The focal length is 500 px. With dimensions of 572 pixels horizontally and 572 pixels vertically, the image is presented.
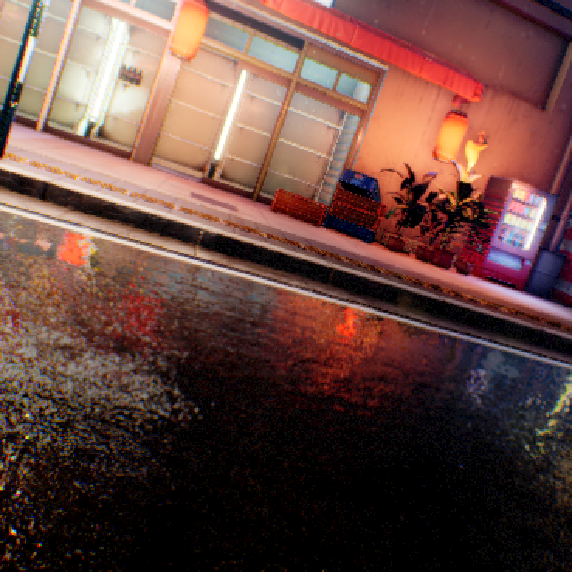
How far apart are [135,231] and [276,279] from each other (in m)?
1.36

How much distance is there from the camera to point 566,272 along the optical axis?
1030 cm

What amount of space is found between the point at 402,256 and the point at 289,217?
7.03 feet

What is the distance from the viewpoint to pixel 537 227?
945 centimetres

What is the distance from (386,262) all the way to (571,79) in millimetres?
6643

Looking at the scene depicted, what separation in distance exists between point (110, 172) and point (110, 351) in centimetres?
474

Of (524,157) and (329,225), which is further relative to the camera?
(524,157)

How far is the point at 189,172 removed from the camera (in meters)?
10.4

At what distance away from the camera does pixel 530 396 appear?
377 cm

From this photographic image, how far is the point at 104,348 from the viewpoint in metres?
2.36

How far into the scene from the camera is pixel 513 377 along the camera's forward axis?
4.13m

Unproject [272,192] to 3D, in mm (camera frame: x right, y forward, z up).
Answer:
(-283, 11244, 2164)

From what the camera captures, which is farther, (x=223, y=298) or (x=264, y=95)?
(x=264, y=95)

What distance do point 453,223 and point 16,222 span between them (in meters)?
7.85

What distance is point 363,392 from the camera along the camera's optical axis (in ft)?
9.17

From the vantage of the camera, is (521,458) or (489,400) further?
(489,400)

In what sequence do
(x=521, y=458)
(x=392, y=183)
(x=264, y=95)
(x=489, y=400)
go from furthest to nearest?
(x=264, y=95) → (x=392, y=183) → (x=489, y=400) → (x=521, y=458)

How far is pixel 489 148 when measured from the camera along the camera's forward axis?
32.0 ft

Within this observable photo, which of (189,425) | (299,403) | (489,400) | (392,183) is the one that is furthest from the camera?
(392,183)

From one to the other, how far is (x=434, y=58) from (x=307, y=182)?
3899 mm

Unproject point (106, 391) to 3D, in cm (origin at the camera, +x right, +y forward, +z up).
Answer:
(-67, 203, -38)

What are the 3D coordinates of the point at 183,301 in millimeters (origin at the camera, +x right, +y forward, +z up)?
(-639, 3297, -80)

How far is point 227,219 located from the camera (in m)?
5.93
